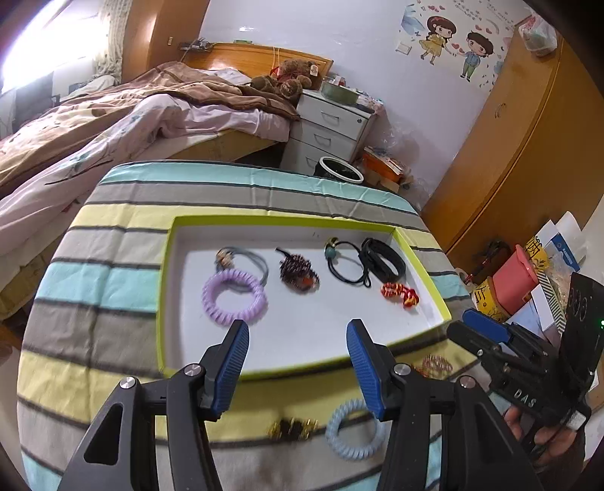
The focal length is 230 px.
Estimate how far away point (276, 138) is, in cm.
110.7
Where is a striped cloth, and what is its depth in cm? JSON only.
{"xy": [113, 287], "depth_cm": 16.2}
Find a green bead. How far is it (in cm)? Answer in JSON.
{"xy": [330, 252], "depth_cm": 26.0}
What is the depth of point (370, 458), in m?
0.134
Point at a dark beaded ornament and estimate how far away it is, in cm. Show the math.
Pixel: (298, 272)
Endpoints: (295, 253), (302, 293)
Span in the image = sqrt((302 - 295)**2 + (293 - 253)**2) = 41 px
True span ~ 3.9 cm
Depth = focal length * true span / span in the image = 230 * 3.9 / 41 = 21.9 cm
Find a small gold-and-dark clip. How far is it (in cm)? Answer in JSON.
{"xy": [293, 429], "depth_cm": 13.2}
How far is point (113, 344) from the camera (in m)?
0.132
